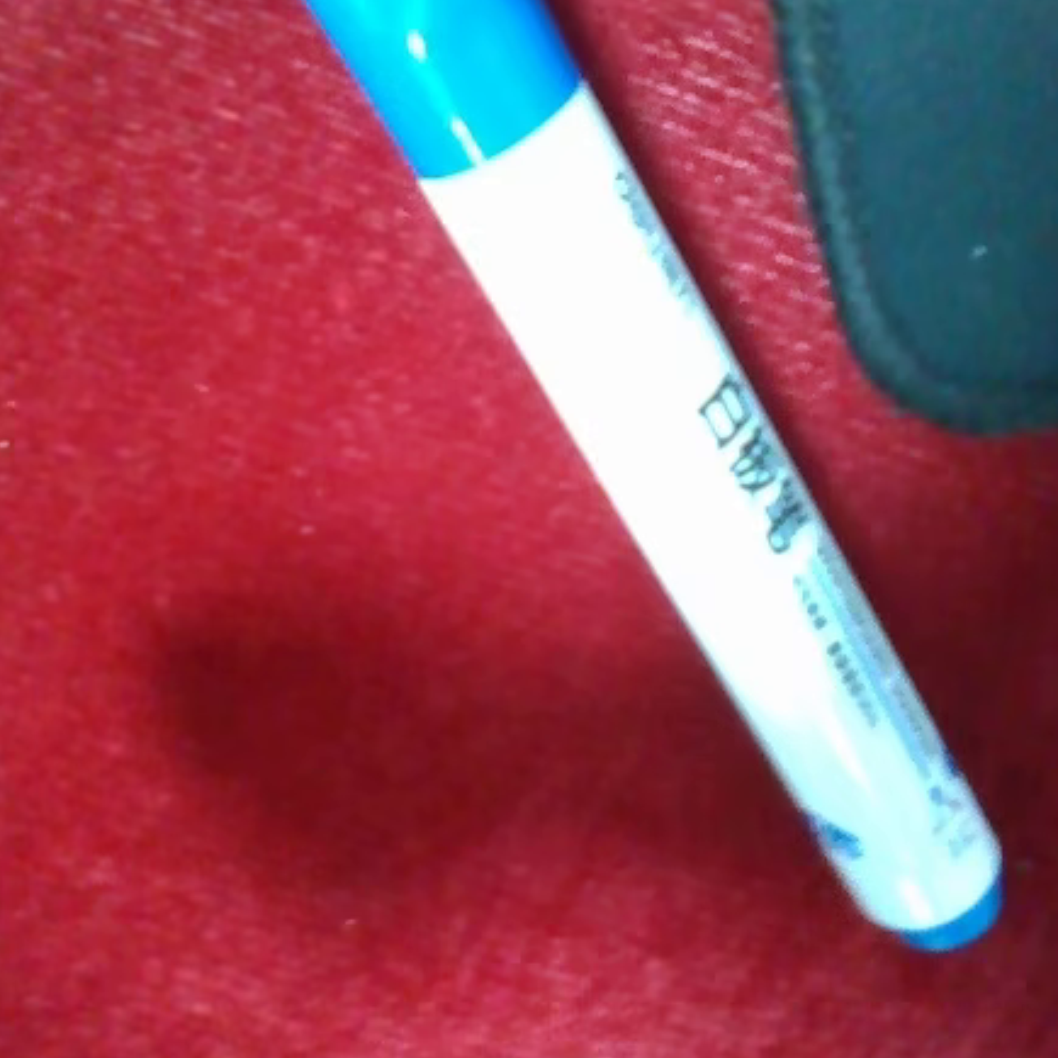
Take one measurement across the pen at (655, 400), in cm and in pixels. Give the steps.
Real size ≈ 1.6 cm
Edges: (579, 448), (732, 354)
Apparent size = √((732 - 579)² + (448 - 354)²) = 180 px
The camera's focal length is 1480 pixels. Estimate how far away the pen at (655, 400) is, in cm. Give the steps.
Depth = focal length · real size / apparent size = 1480 · 1.6 / 180 = 13.2 cm
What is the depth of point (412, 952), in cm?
18.0
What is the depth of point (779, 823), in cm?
17.2
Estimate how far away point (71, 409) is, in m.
0.140
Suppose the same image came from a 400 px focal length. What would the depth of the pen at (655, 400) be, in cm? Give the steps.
Depth = focal length · real size / apparent size = 400 · 1.6 / 180 = 3.6 cm
